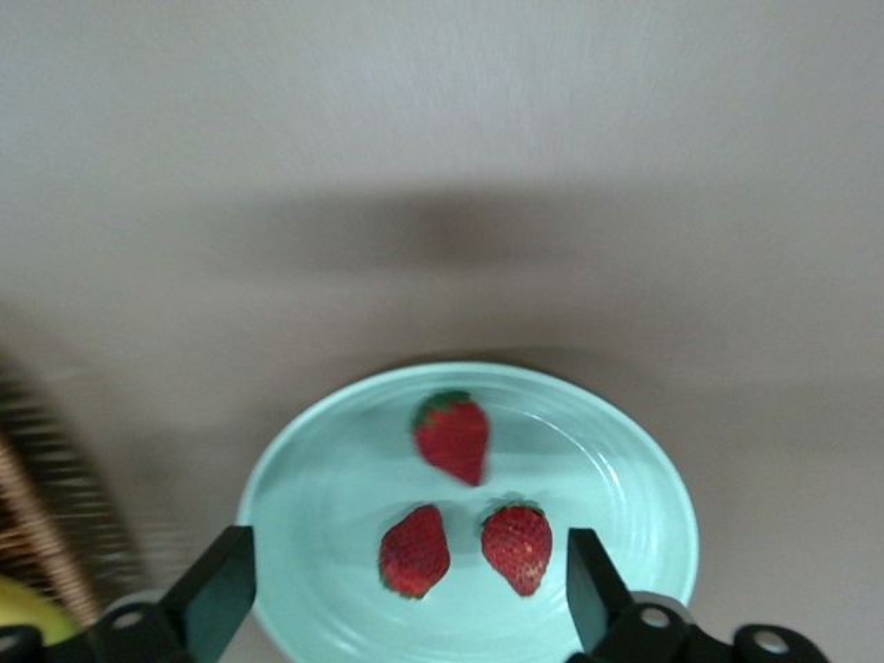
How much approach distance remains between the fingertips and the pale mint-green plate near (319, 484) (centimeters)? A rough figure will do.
~8 cm
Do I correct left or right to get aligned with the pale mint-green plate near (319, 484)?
Left
